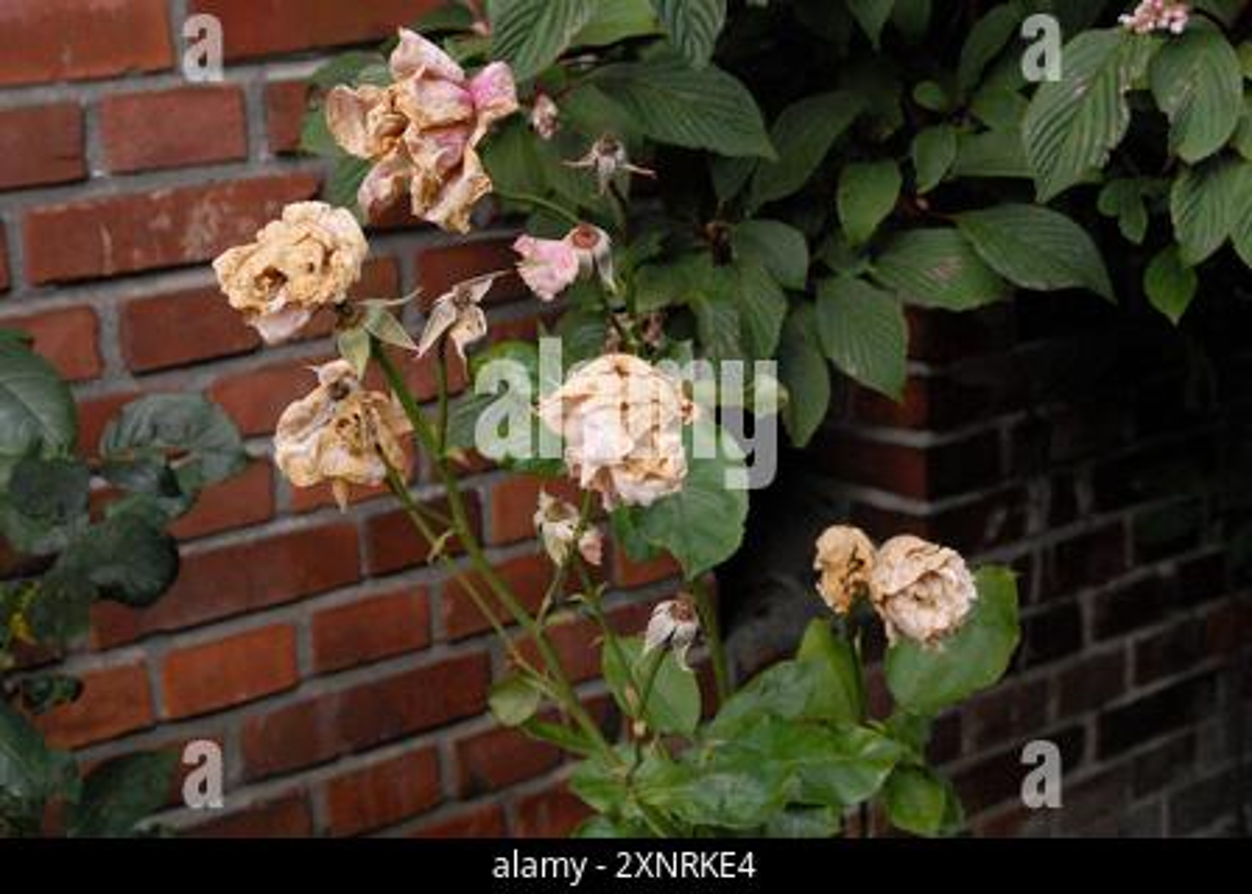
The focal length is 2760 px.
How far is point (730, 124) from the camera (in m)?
1.573
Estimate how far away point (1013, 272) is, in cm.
158.9
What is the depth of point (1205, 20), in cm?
150.8
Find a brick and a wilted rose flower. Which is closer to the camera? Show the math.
Brick: at (152, 227), depth ≈ 171.4 cm
Wilted rose flower: at (423, 132), depth ≈ 133.7 cm
Compare the depths: 133.7 < 171.4
Answer: wilted rose flower
